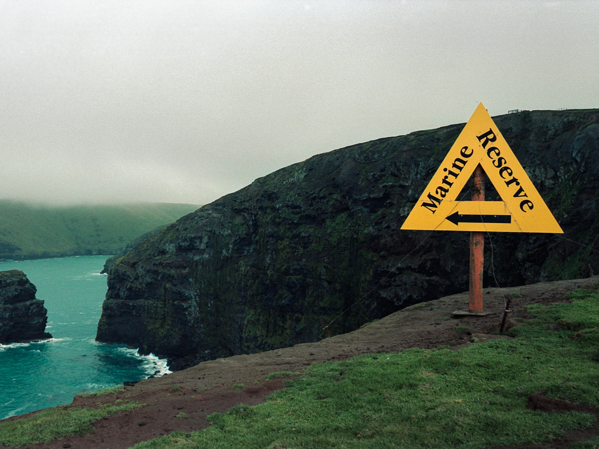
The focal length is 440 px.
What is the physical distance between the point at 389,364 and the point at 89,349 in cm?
6295

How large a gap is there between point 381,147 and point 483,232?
4280 centimetres

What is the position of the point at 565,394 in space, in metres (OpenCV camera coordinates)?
(4.63, 3.10, 9.41)

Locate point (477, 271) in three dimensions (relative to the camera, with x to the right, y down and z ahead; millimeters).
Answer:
(6034, 1704, 17750)

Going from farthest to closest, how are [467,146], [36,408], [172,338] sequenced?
[172,338] → [36,408] → [467,146]

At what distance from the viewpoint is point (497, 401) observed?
9442 mm

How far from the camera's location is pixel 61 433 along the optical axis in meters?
9.23

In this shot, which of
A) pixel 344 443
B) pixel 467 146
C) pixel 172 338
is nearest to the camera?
pixel 344 443

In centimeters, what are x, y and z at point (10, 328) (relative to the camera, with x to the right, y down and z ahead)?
(-4598, 1685, 6188)

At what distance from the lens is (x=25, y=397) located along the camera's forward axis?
42.2 meters

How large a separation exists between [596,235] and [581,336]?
28484 millimetres

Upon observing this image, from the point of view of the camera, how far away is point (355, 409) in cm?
982

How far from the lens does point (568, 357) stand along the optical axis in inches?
474

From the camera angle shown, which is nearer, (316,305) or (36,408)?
(36,408)

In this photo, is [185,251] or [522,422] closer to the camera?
[522,422]

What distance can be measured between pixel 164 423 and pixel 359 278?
44.8m

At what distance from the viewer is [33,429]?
9.43m

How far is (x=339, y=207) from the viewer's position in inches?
2315

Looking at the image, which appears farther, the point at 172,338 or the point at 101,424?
the point at 172,338

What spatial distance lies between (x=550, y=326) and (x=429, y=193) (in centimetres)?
536

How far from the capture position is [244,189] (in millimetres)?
71221

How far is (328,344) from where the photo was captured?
59.8ft

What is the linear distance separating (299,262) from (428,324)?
1589 inches
